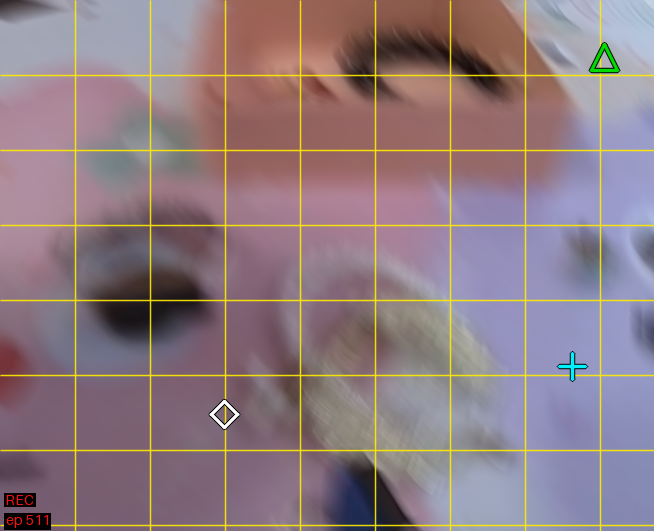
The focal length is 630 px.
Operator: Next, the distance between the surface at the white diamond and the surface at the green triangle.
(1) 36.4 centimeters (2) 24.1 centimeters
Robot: (1)
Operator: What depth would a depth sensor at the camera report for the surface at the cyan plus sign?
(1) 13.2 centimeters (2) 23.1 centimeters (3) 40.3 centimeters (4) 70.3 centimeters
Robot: (2)
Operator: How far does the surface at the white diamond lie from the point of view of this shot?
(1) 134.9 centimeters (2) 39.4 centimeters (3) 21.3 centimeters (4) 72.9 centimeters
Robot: (3)
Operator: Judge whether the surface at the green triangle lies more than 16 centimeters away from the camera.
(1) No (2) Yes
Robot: (2)
